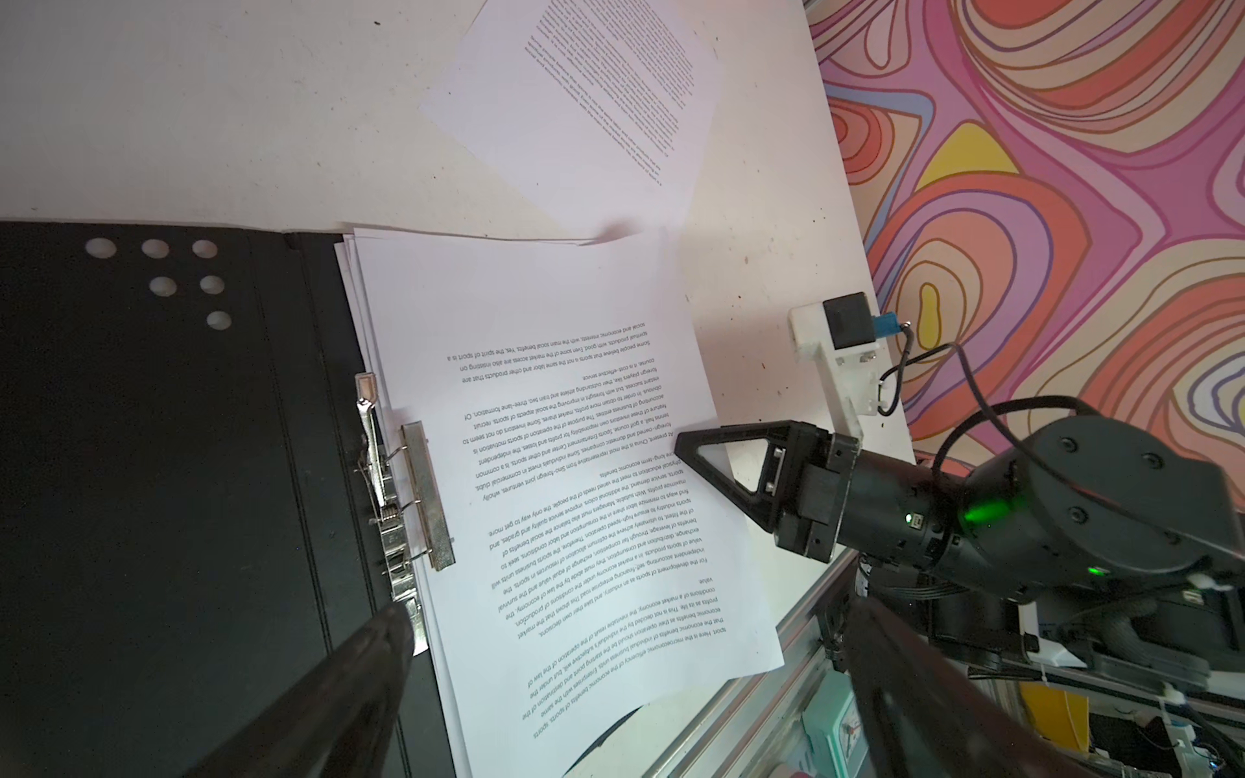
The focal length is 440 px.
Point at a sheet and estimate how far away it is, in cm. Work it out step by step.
Pixel: (598, 603)
Endpoints: (502, 243), (625, 713)
Span in the image = sqrt((625 - 502)^2 + (713 - 243)^2) = 486 px
Real span ≈ 30.0 cm
Distance = focal length * real span / span in the image = 440 * 30.0 / 486 = 27.2 cm
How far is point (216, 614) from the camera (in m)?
0.18
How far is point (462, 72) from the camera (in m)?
0.29
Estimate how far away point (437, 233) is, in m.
0.26
